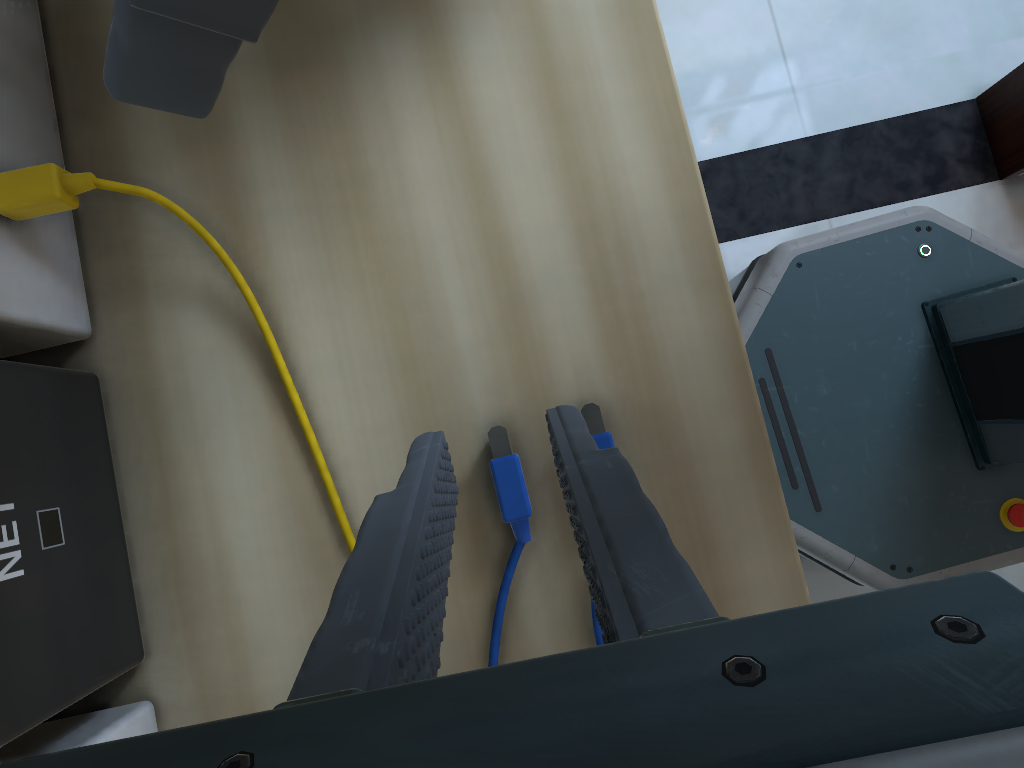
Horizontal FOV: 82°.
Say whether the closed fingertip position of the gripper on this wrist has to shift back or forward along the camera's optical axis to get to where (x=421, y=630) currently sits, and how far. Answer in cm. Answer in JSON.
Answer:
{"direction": "back", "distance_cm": 8.9}

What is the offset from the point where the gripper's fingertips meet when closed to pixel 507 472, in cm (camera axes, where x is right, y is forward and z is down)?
(0.2, 3.7, 1.3)

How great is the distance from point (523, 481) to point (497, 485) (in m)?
0.01

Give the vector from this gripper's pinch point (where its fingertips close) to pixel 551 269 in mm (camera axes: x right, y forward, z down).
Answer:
(22, 59, -75)

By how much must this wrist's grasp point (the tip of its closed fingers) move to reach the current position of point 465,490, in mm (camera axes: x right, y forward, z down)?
(-17, 52, 23)

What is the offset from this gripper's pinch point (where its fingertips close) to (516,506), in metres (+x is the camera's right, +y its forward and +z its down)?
(0.006, 0.036, 0.027)

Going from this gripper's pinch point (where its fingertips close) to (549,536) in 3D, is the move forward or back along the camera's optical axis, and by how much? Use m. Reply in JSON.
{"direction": "forward", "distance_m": 0.050}

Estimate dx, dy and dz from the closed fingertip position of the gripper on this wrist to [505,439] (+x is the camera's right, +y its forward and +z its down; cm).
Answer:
(0.1, 4.0, 0.0)

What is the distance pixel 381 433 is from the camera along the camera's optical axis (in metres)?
0.26

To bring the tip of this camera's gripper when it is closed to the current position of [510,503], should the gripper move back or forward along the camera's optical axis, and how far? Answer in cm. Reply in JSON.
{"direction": "forward", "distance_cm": 3.6}

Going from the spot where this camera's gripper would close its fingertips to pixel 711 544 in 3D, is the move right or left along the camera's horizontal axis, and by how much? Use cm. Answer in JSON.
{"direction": "right", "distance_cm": 9.0}

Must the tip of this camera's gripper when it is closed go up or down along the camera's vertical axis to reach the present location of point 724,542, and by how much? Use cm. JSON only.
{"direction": "down", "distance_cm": 4.5}

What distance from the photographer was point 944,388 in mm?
865

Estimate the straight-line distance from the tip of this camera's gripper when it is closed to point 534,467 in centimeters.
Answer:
5.5

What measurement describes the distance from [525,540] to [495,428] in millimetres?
48

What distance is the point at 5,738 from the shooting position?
0.614 ft

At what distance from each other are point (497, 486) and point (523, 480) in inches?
0.43

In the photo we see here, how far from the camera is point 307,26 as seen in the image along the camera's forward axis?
278mm

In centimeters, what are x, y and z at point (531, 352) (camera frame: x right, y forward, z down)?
(0.9, 26.3, -1.4)

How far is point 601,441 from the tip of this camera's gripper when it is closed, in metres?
0.06
